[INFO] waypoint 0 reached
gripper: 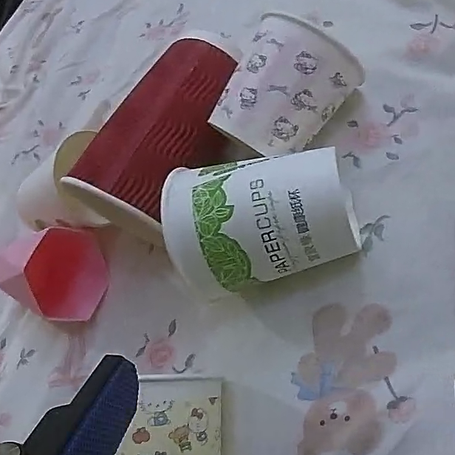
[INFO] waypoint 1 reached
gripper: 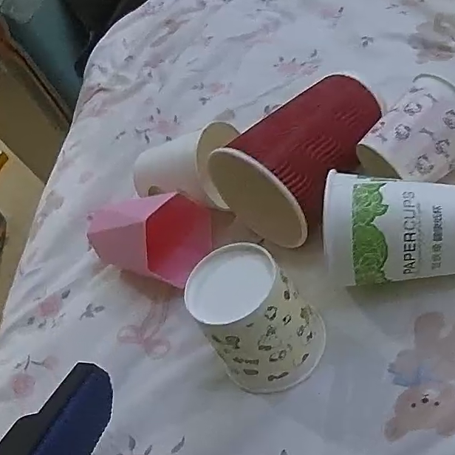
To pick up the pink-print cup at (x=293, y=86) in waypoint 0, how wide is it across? Looks like 60mm.
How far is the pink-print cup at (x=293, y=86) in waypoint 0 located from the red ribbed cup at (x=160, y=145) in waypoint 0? Looks like 80mm.
